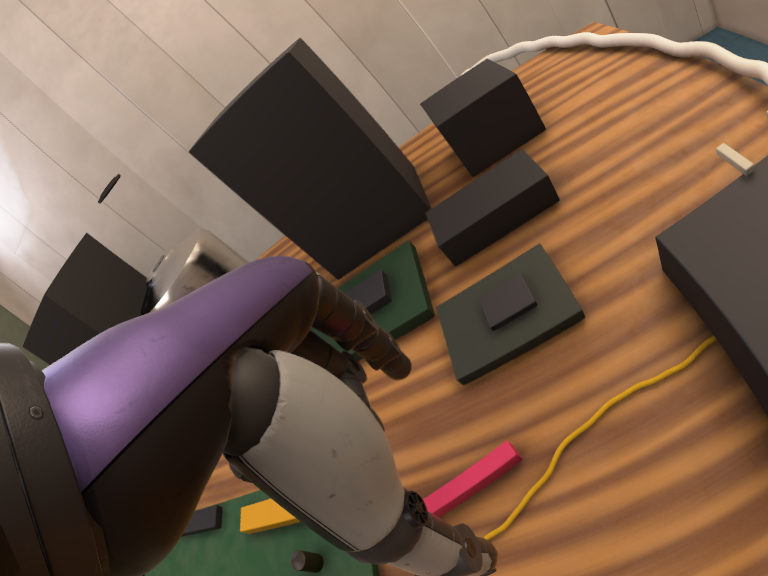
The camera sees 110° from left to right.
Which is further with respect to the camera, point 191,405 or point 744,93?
point 744,93

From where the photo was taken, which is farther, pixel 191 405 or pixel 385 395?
pixel 385 395

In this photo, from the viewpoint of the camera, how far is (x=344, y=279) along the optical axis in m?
0.741

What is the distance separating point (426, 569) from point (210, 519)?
0.553 meters

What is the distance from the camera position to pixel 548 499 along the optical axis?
31.0cm

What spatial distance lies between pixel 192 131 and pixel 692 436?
2034 millimetres

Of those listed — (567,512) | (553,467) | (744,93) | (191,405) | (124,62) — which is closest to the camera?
(191,405)

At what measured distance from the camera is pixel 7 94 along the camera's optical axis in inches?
49.41

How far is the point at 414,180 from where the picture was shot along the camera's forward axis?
2.321 ft

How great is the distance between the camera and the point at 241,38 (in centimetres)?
141.2

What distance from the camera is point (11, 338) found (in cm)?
102.0

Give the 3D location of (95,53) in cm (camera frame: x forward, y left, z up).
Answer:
(128.9, 134.2, 109.1)

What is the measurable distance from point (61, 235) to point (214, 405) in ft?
8.714

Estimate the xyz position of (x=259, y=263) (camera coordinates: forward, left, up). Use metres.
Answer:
(0.181, 0.058, 0.011)

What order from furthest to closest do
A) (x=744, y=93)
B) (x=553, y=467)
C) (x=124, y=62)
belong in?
(x=124, y=62)
(x=744, y=93)
(x=553, y=467)

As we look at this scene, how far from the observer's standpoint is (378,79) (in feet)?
5.330

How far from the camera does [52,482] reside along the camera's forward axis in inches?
2.15

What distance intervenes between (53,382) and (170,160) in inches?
80.50

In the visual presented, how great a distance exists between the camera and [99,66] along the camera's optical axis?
4.384 feet

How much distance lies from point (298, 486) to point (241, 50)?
182.2cm

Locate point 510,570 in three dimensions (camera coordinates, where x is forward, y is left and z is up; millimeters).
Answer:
(288, -115, -257)

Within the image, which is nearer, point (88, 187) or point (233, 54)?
point (233, 54)

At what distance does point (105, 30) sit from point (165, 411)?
2.052 m
